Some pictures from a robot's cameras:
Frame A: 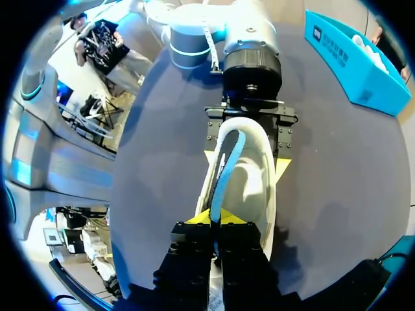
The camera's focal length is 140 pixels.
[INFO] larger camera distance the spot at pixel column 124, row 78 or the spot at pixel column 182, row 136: The spot at pixel column 124, row 78.
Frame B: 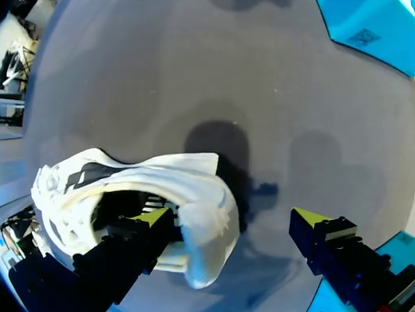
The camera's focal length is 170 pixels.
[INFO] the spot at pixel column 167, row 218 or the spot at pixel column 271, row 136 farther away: The spot at pixel column 271, row 136.
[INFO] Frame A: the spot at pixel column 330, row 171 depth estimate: 177 millimetres.
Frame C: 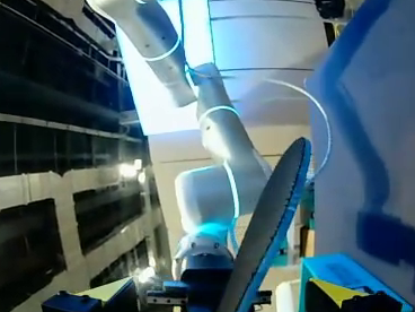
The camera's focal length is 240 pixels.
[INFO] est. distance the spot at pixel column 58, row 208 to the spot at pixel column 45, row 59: 2793 millimetres.
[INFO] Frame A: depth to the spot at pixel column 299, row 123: 216 millimetres.
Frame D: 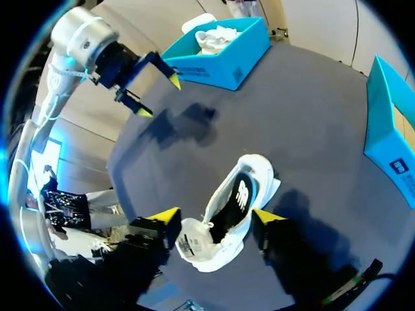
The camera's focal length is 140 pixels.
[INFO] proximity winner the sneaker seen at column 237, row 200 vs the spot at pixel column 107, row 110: The sneaker seen at column 237, row 200.
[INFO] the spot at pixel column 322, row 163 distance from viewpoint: 234 millimetres.
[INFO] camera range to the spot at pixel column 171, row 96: 516 millimetres.
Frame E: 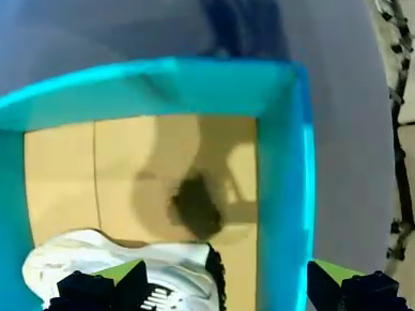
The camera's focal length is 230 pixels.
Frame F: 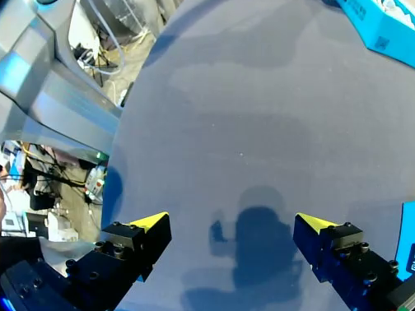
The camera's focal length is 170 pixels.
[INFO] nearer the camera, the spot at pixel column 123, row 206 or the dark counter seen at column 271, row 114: The dark counter seen at column 271, row 114.
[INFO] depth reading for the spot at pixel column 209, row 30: 405 millimetres.
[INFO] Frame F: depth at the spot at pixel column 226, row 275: 238 millimetres.
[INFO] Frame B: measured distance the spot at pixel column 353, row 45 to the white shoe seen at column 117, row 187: 332 millimetres.
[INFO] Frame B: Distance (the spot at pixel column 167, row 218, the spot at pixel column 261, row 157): 121 millimetres.
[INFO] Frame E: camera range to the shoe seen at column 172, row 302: 220 millimetres.
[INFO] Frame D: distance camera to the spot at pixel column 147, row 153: 481 millimetres.
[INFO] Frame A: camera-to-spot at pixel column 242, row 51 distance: 104 millimetres.
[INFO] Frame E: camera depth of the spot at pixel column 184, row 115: 279 millimetres.
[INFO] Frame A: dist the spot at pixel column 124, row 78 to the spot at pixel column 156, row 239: 1593 millimetres.
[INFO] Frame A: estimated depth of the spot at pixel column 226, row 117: 195 millimetres.
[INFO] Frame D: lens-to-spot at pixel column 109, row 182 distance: 1739 millimetres.
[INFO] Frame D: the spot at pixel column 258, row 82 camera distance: 354 millimetres.
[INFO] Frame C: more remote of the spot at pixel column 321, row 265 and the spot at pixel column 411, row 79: The spot at pixel column 321, row 265.
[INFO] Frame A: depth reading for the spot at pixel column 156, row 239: 225 millimetres.
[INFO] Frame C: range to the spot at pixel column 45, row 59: 3459 millimetres.
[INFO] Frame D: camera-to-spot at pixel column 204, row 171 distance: 355 millimetres.
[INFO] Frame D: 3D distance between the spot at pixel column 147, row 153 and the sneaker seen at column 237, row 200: 397 millimetres.
